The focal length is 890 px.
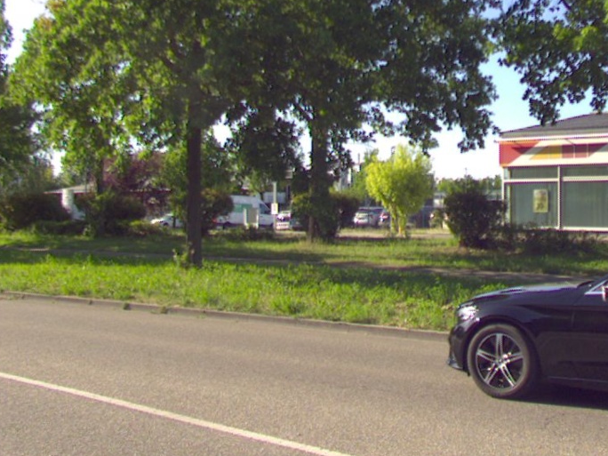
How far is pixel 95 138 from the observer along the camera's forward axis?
1955cm

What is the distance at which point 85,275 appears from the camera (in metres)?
20.7

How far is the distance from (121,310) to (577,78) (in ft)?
37.3

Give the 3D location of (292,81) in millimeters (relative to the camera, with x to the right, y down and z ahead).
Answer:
(-202, -2723, 16851)

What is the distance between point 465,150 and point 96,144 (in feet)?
41.5

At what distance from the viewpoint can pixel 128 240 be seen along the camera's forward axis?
121 ft

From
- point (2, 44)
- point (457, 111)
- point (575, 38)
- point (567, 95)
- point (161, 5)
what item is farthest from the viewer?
point (2, 44)

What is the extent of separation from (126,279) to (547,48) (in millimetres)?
10142

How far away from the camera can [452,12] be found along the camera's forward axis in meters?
26.3

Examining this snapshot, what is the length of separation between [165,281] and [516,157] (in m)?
20.8

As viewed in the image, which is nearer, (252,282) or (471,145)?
(252,282)

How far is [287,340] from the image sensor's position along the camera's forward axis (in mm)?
12032

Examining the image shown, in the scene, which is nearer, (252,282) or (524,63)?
(252,282)

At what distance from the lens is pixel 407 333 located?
11.9 m

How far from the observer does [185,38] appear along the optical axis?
17184 mm

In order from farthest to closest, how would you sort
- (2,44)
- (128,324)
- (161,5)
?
(2,44), (161,5), (128,324)

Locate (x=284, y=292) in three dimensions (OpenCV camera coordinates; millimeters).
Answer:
(-313, 1073, 15285)

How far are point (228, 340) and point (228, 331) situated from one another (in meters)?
1.25

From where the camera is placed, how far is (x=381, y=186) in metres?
39.4

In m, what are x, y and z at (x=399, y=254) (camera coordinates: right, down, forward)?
(2.81, 0.74, 25.74)

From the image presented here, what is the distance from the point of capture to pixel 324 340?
39.4ft

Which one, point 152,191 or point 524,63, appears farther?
point 152,191

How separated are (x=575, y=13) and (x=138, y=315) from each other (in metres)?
11.2
